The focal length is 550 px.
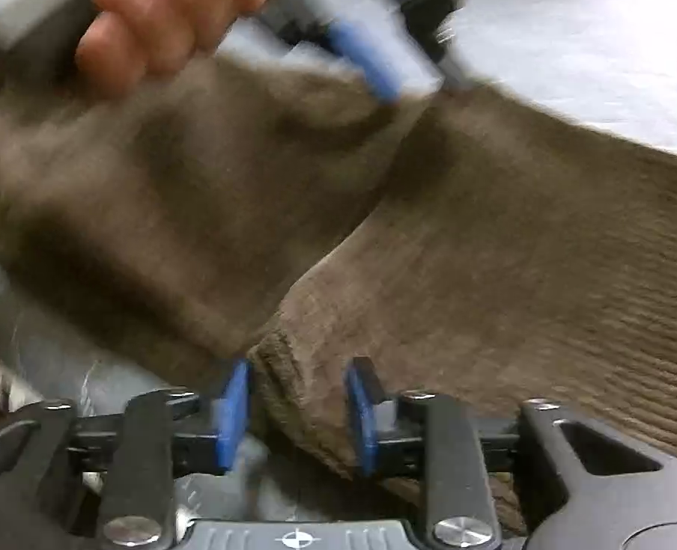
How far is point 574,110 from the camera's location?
0.512m

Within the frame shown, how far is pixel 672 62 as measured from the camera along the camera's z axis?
618 millimetres

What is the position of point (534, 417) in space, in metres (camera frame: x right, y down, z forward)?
(0.034, 0.025, 0.091)

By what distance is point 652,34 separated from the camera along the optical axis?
2.238ft

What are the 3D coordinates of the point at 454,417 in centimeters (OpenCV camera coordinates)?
(2.0, 2.4, 9.4)

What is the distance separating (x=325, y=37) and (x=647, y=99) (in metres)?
0.446

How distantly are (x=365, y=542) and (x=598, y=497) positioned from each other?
0.103 ft

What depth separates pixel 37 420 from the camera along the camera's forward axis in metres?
0.083

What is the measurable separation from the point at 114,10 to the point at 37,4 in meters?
0.025

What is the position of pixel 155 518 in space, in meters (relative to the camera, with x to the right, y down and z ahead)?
(-0.022, 0.031, 0.063)

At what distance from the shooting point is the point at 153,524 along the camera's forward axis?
62 mm

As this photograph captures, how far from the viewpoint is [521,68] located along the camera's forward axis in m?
0.562

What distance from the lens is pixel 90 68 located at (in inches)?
6.18

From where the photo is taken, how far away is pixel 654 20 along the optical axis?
72.3 cm

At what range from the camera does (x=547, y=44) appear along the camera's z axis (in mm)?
611
